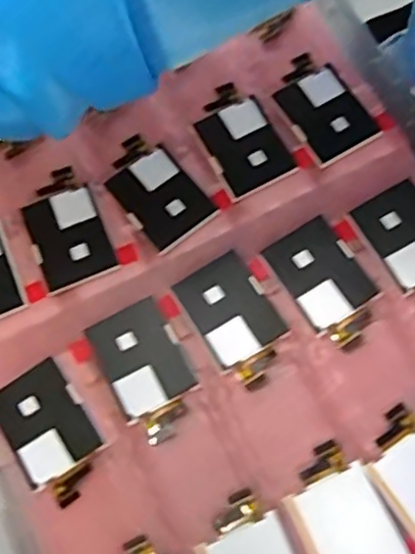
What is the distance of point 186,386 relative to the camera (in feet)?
0.90

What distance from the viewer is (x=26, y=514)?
272 mm

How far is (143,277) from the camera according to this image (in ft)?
0.99

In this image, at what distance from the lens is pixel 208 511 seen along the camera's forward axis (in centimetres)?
25.7

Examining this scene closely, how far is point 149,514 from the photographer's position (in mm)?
260

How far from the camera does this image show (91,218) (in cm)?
30.6

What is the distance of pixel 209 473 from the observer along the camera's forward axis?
0.864 ft

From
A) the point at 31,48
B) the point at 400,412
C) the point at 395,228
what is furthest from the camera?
the point at 395,228

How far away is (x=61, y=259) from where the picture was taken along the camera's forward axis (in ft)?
0.99

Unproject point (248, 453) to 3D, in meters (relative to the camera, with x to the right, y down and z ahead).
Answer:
(0.017, 0.074, 0.265)

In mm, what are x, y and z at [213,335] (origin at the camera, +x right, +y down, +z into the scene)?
(3, 26, 281)

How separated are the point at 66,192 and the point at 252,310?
108 mm

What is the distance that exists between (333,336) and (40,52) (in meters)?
0.16

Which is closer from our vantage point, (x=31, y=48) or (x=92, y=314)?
(x=31, y=48)

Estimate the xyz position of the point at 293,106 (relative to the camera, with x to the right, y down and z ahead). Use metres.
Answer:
(0.043, -0.083, 0.316)

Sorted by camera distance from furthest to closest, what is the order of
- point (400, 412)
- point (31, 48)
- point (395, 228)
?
point (395, 228) → point (400, 412) → point (31, 48)

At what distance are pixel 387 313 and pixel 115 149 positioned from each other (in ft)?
0.50

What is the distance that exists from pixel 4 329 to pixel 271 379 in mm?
124

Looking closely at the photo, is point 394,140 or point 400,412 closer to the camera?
point 400,412

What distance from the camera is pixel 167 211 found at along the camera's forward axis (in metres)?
0.30

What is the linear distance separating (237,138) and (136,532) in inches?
7.28

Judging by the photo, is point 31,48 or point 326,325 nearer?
point 31,48
